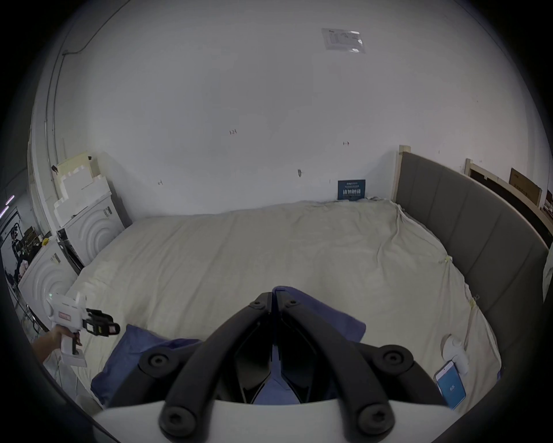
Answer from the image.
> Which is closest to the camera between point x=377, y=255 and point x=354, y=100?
Point x=377, y=255
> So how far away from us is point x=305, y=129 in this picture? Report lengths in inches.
About 30.4 in
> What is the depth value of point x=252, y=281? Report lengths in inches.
About 19.5 in
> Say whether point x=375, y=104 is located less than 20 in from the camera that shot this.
No
